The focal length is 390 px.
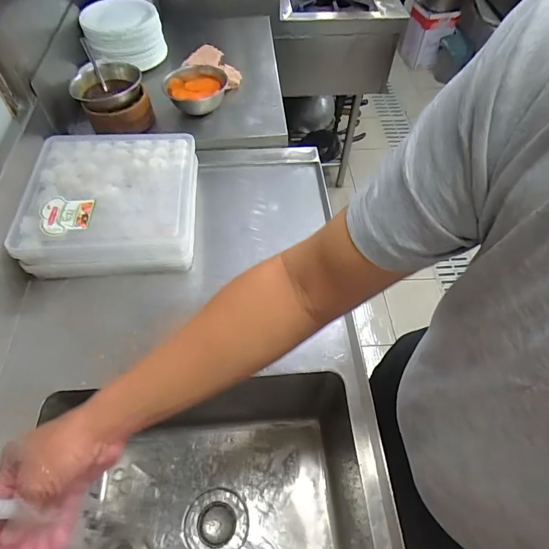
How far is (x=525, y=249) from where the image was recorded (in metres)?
0.223

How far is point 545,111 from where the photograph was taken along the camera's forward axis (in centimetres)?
19.0

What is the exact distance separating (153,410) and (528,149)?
35.8 centimetres

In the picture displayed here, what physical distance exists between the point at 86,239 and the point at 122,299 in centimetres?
12.6

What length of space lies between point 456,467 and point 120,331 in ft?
1.880

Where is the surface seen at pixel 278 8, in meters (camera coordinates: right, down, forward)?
(0.014, -0.894, 1.296)

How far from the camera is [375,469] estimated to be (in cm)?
53.3

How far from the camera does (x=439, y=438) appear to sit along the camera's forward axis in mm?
356

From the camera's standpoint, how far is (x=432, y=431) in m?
0.369

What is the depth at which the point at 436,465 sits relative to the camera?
363 mm

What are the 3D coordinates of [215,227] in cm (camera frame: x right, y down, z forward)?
(-12.3, -9.7, 80.0)

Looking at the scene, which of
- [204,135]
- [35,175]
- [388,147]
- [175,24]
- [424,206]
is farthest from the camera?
[388,147]

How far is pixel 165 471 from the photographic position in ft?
2.532

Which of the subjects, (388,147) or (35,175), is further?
(388,147)

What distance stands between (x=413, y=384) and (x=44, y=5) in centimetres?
114.7

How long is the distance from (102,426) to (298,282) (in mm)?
221

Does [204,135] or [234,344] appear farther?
[204,135]

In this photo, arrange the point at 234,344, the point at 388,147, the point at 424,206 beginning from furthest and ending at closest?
the point at 388,147 > the point at 234,344 > the point at 424,206

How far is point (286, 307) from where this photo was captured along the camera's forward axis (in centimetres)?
35.8

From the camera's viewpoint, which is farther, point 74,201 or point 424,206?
point 74,201

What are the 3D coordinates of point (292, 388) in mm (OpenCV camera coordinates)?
(36, 233, 787)

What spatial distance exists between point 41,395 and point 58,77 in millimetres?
815

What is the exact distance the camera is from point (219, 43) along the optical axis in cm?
141.4
